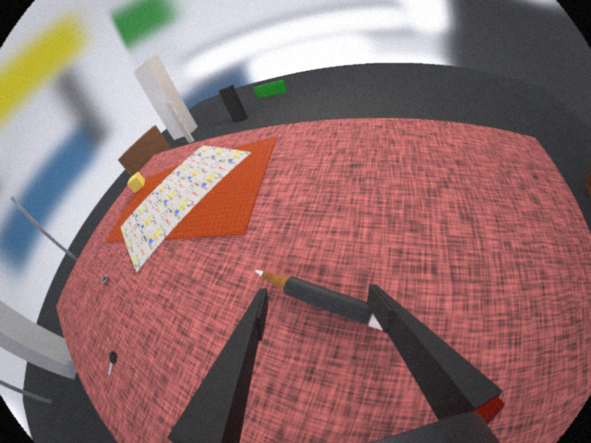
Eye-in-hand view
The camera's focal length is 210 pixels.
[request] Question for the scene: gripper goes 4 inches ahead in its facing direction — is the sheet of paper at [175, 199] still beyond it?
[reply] Yes.
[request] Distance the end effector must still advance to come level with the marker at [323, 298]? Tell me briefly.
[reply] The marker at [323, 298]: 0.6 inches.
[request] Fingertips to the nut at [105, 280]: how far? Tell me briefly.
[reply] Estimated at 15.6 inches.
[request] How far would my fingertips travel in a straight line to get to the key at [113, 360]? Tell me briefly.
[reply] Around 12.3 inches to the key at [113, 360].
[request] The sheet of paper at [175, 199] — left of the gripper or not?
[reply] Yes.
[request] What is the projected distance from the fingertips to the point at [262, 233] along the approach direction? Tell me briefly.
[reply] 4.3 inches along the approach axis.
